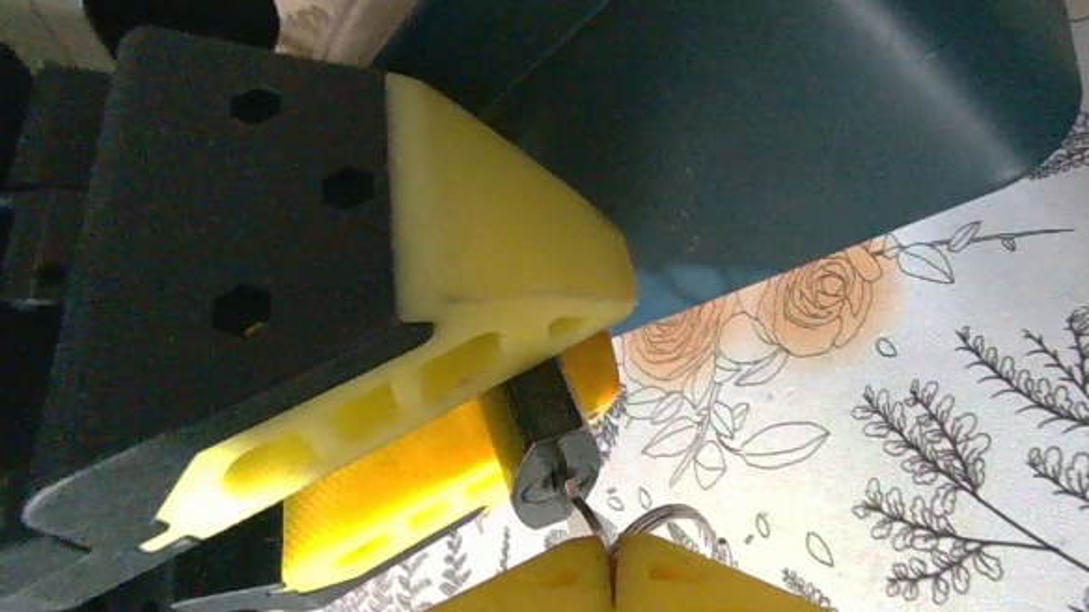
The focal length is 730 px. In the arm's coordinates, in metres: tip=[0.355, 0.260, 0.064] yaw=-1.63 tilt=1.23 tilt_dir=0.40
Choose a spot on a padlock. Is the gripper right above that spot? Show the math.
Padlock: at (554, 452)
Spot straight below the gripper: (611, 575)
Offset right in the picture ≈ -0.001 m
Offset up in the picture ≈ 0.015 m
Picture right, in the arm's axes = (cos(yaw), sin(yaw)) = (cos(-1.63), sin(-1.63)) = (-0.059, -0.998)
Picture up, in the arm's axes = (-sin(yaw), cos(yaw)) = (0.998, -0.059)
Move = offset right × picture right + offset up × picture up = -0.001 × (-0.059, -0.998) + 0.015 × (0.998, -0.059) = (0.015, 0.000) m
New position = tip + move = (0.355, 0.260) + (0.015, 0.000) = (0.370, 0.260) m
Distance to move = √(0.015² + 0.000²) = 0.015 m
Lined up (within 0.02 m)? 0.015 < 0.02, so yes
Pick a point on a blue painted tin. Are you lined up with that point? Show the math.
Blue painted tin: at (784, 56)
Spot straight below the gripper: (611, 575)
Offset right in the picture ≈ 0.045 m
Offset up in the picture ≈ 0.050 m
Picture right, in the arm's axes = (cos(yaw), sin(yaw)) = (cos(-1.63), sin(-1.63)) = (-0.059, -0.998)
Picture up, in the arm's axes = (-sin(yaw), cos(yaw)) = (0.998, -0.059)
Move = offset right × picture right + offset up × picture up = 0.045 × (-0.059, -0.998) + 0.050 × (0.998, -0.059) = (0.047, -0.048) m
New position = tip + move = (0.355, 0.260) + (0.047, -0.048) = (0.402, 0.212) m
Distance to move = √(0.047² + (-0.048)²) = 0.067 m
Lined up (within 0.02 m)? 0.067 ≥ 0.02, so no
